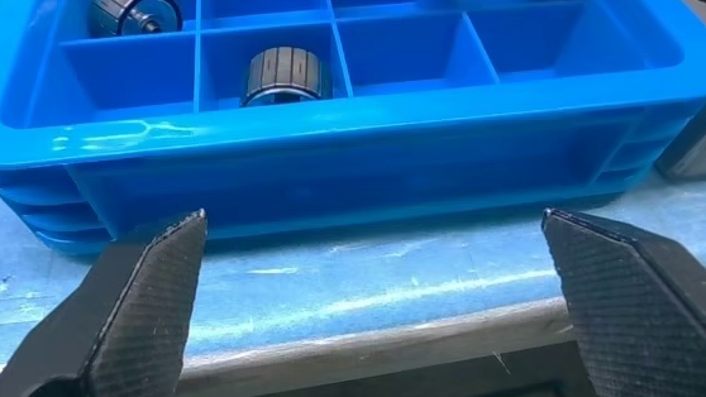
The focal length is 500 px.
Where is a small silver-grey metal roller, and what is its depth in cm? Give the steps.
Location: (285, 73)
Edges: (248, 78), (328, 71)
Apparent size = √((328 - 248)² + (78 - 71)²) = 80 px
True size ≈ 3.0 cm
Depth = focal length × true size / apparent size = 500 × 3.0 / 80 = 18.8 cm
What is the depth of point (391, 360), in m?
0.177
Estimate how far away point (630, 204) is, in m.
0.193
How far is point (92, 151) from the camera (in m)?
0.128
